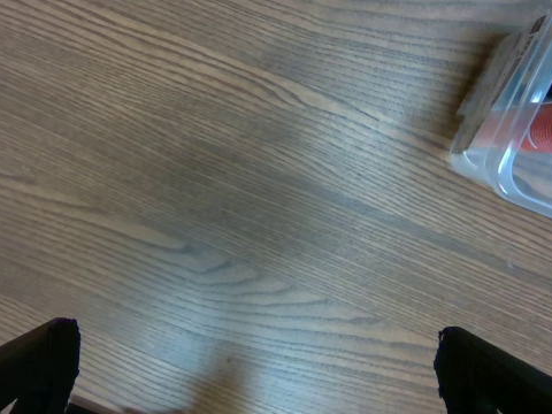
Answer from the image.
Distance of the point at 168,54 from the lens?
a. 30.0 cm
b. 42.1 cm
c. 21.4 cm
a
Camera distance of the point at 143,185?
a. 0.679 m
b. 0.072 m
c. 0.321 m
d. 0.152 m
c
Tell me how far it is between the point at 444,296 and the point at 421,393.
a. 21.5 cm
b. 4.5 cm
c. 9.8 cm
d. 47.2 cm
c
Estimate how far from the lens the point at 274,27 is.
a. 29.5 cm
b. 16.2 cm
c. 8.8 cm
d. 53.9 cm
a
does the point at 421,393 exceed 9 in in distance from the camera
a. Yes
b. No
a
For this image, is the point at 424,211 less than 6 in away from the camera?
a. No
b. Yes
a
